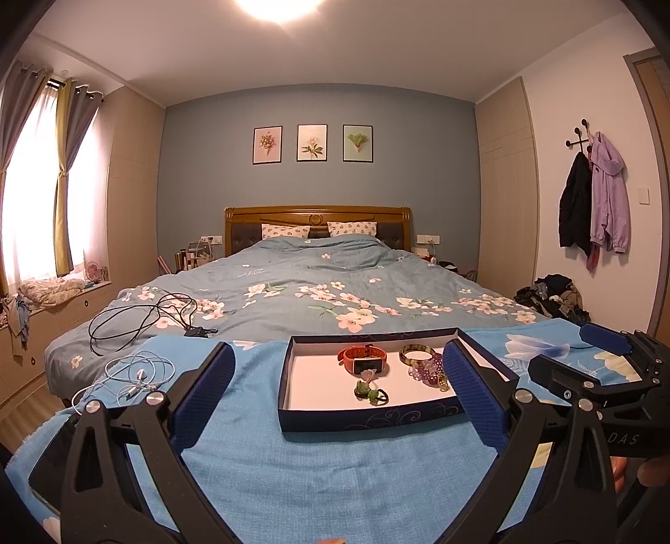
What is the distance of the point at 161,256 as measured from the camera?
7.987 ft

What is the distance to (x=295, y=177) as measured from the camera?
2358mm

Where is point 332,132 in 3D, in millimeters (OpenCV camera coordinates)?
(-53, -1359, 2288)

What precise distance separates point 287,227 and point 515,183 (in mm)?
2138

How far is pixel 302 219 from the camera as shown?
2.336 m

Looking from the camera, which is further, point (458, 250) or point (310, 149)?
point (458, 250)

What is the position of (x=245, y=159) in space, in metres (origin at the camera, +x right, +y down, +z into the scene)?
(-0.930, -1.110, 2.299)

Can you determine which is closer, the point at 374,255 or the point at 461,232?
the point at 374,255

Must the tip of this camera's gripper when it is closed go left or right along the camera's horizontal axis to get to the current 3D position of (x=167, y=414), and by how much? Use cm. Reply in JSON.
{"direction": "left", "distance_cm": 5.3}

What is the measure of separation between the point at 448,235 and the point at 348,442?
2.627 meters

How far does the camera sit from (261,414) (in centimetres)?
25.0

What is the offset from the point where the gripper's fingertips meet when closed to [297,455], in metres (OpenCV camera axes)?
(-0.038, 0.141, 0.066)

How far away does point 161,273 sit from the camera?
2424 mm

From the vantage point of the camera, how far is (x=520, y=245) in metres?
1.853

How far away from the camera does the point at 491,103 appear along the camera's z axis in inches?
75.14

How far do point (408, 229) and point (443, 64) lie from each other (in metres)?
1.682

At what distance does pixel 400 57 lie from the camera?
1634 millimetres

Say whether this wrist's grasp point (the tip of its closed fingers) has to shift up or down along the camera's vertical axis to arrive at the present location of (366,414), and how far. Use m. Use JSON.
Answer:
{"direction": "down", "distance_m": 0.111}

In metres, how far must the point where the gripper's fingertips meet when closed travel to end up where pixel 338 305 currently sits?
0.638

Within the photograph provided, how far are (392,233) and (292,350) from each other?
210.1cm

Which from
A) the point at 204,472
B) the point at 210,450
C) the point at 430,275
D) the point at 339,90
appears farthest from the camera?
the point at 339,90

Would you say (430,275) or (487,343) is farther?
(430,275)

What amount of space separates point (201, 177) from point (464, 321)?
8.744 feet

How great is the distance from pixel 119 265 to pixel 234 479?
8.346 ft

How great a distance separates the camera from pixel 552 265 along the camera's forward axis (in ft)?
4.773

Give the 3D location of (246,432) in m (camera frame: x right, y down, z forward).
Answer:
(-0.096, 0.170, 0.219)

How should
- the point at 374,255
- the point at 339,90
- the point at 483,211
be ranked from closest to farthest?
1. the point at 374,255
2. the point at 339,90
3. the point at 483,211
